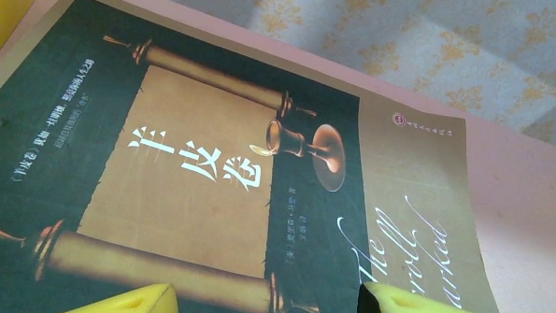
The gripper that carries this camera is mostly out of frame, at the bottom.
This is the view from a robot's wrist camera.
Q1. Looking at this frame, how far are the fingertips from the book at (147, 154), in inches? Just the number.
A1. 3.1

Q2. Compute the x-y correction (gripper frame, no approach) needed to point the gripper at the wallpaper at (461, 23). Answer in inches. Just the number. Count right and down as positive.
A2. (8.6, -1.5)

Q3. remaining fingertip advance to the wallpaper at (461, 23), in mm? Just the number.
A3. 385

